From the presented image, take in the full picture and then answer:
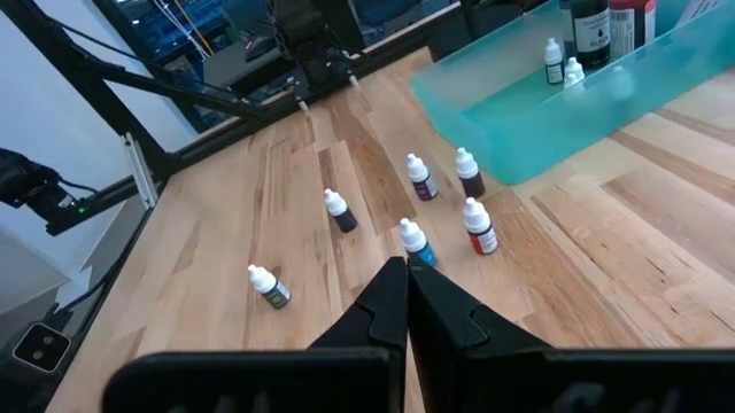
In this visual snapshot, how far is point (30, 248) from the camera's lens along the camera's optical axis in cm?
228.4

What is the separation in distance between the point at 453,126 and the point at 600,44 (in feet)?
0.595

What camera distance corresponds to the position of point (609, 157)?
11.98 inches

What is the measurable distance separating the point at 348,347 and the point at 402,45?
73.9cm

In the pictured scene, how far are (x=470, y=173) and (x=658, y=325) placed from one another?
166 mm

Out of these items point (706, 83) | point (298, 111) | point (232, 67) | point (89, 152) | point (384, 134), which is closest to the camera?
point (706, 83)

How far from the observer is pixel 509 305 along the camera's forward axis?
0.802ft

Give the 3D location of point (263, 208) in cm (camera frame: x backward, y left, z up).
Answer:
(-48.6, 14.5, -0.1)

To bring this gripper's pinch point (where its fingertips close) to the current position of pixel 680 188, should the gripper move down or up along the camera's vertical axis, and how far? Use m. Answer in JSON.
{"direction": "up", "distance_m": 0.031}

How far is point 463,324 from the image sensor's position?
0.065m

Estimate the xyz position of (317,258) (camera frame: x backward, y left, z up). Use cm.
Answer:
(-36.2, 5.5, -5.0)

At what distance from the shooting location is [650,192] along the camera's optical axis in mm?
264

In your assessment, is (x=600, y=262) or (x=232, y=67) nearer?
(x=600, y=262)

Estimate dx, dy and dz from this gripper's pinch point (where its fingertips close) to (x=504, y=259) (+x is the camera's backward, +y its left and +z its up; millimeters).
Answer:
(-164, -85, -20)

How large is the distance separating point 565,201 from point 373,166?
224 millimetres

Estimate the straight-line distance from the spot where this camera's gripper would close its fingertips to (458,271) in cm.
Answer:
18.4

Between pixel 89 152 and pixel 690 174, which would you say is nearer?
pixel 690 174

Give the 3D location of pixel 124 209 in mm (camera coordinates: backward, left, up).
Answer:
(-745, 504, -4)

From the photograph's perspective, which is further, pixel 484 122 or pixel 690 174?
pixel 484 122

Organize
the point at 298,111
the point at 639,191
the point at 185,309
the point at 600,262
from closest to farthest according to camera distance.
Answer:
the point at 600,262 < the point at 639,191 < the point at 185,309 < the point at 298,111

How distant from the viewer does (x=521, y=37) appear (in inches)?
17.05

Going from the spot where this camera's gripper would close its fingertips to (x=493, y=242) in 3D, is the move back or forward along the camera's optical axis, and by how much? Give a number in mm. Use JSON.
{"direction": "forward", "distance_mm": 167}

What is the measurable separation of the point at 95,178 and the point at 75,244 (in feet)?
1.560

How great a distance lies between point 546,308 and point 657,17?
334 mm

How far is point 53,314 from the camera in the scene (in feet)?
1.376

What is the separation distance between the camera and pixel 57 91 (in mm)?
2488

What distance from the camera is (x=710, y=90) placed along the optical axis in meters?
0.315
